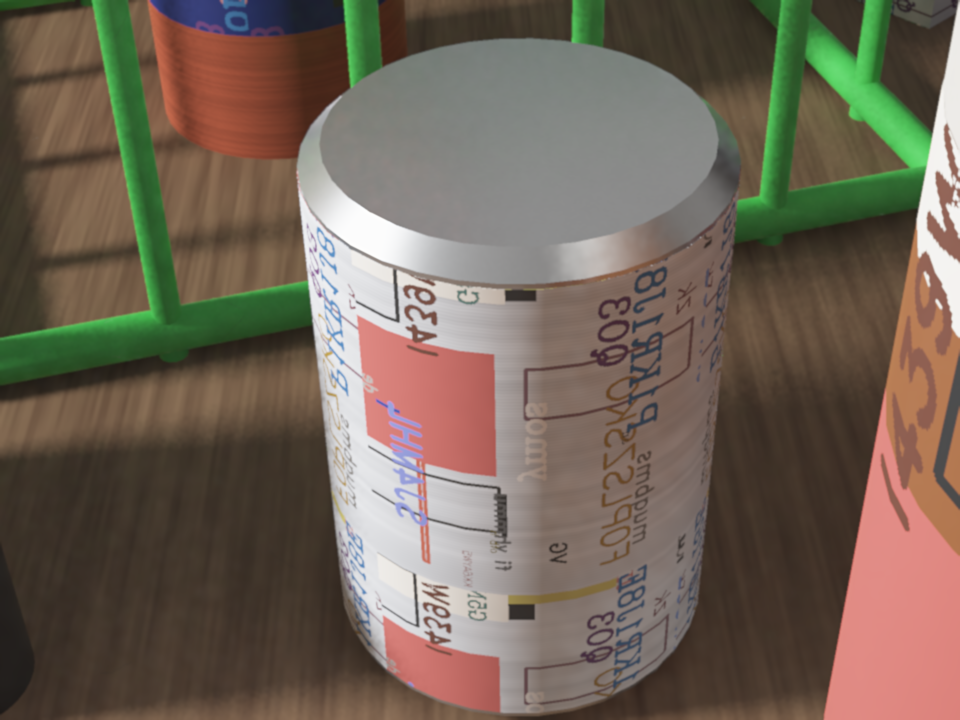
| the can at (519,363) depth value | 24.5 cm |
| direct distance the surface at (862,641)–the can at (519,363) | 6.6 cm |
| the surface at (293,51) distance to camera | 44.3 cm |
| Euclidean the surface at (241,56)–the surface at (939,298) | 30.0 cm |
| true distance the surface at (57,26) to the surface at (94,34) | 1.5 cm |
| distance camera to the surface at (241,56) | 44.4 cm |
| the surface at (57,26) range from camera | 53.3 cm |
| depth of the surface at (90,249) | 43.0 cm |
